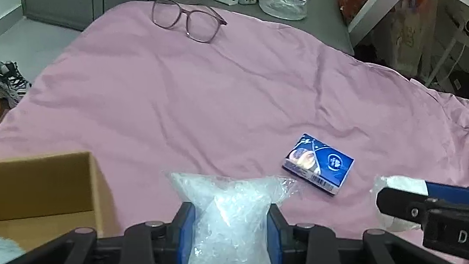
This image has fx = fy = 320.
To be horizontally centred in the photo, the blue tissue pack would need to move left.
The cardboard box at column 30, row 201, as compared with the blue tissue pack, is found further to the left in the image.
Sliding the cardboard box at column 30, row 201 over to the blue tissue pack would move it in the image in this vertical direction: up.
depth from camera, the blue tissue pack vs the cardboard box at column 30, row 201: farther
